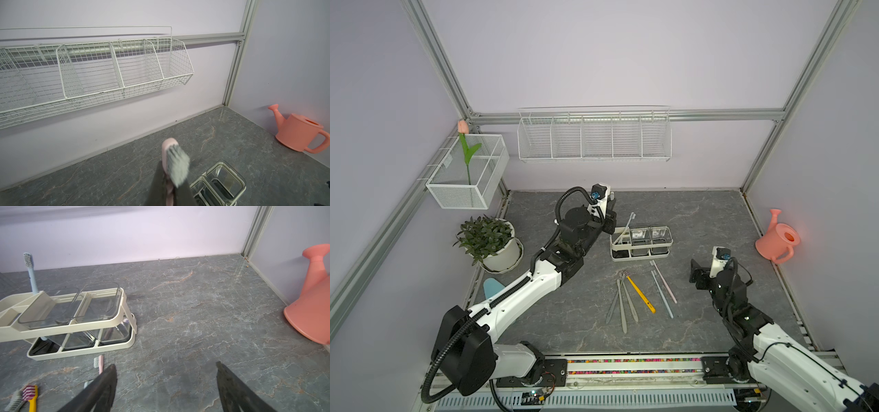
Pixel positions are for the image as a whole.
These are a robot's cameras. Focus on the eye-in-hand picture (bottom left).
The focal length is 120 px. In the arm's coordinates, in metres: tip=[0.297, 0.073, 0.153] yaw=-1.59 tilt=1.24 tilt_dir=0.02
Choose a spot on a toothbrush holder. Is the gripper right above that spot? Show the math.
Toothbrush holder: pixel (71, 326)
Spot straight below the gripper: (174, 400)
Gap right in the picture ~ -0.162 m
Gap up in the picture ~ 0.078 m
Picture right, in the arm's axes = (cos(yaw), sin(yaw)) = (cos(-1.59), sin(-1.59)) = (-0.019, -1.000)
Picture up, in the arm's axes = (-sin(yaw), cos(yaw)) = (1.000, -0.019)
Move = gap right * picture right + gap up * picture up = -0.162 * (-0.019, -1.000) + 0.078 * (1.000, -0.019) = (0.081, 0.161) m
New position = tip + move = (0.297, 0.073) + (0.081, 0.161) = (0.378, 0.234) m
Length of the move = sqrt(0.081**2 + 0.161**2) = 0.180 m
Lined up (within 0.02 m)? 0.180 >= 0.02, so no
